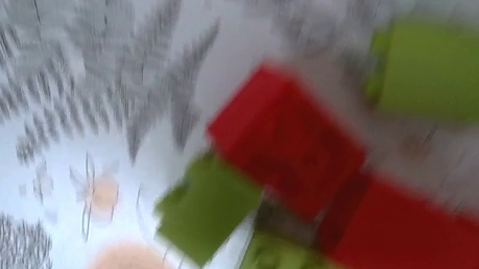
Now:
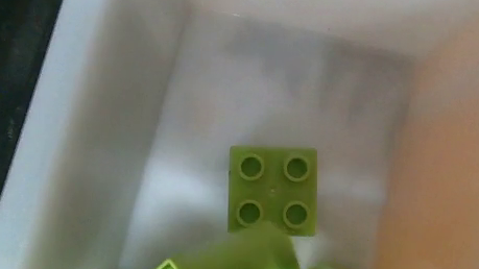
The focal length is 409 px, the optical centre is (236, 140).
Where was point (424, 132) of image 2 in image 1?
out of view
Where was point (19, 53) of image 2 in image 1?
out of view
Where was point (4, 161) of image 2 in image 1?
out of view
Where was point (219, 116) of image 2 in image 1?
out of view
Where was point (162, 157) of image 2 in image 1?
out of view
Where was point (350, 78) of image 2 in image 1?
out of view
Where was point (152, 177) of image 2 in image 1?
out of view
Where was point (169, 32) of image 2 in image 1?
out of view
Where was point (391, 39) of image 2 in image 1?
out of view
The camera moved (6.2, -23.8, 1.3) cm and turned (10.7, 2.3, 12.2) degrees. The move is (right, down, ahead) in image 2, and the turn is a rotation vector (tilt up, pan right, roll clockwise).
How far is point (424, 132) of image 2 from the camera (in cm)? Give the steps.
In image 1: out of view, so can't triangulate
Estimated depth: about 14.9 cm
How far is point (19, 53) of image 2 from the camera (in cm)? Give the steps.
In image 1: out of view, so can't triangulate
Estimated depth: about 9.6 cm
